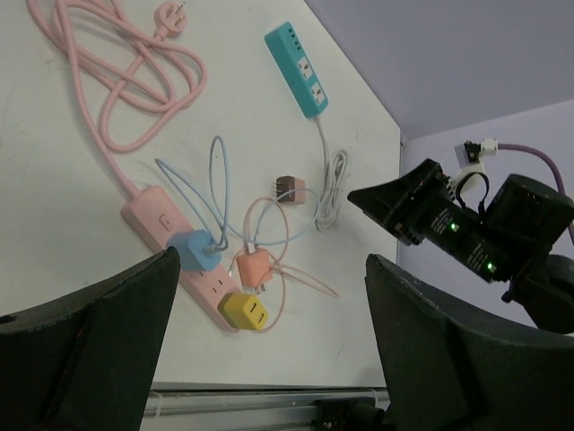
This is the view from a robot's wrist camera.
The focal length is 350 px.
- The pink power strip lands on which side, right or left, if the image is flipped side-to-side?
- right
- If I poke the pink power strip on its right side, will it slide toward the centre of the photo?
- no
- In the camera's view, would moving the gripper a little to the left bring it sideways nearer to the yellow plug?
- yes
